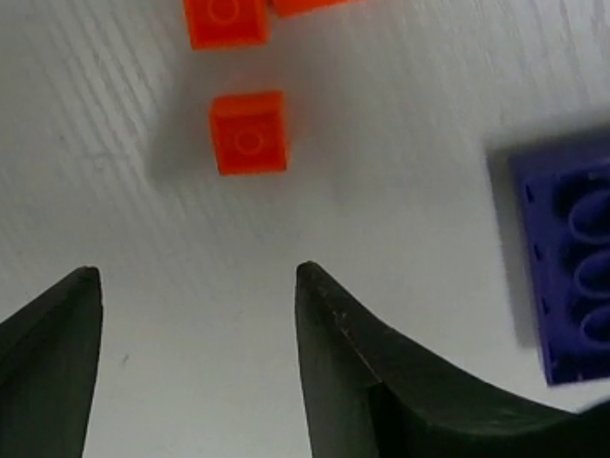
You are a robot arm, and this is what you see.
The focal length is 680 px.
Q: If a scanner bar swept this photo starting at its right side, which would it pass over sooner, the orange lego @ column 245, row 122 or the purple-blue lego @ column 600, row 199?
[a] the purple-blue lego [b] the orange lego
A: a
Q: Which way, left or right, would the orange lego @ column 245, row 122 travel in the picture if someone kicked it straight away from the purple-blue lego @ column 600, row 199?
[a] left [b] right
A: a
